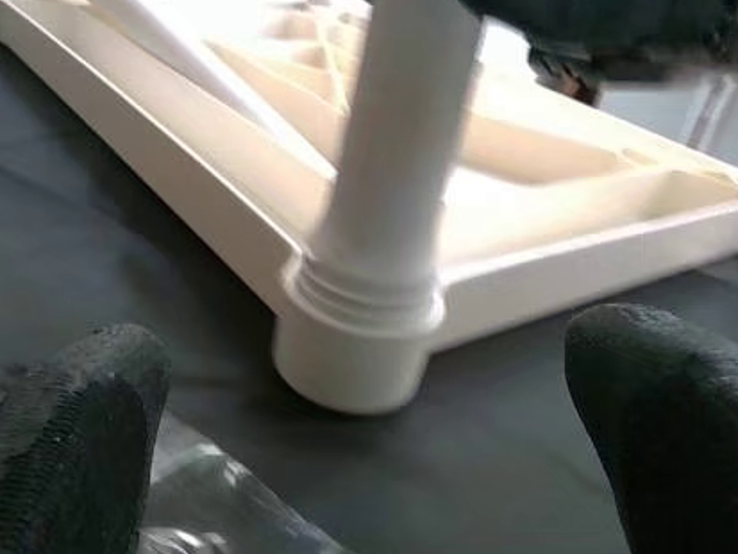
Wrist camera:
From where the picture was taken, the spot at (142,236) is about 0.33 metres away.
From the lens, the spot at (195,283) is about 0.30 metres away.
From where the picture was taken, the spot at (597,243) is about 0.34 metres away.
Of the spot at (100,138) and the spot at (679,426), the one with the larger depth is the spot at (100,138).
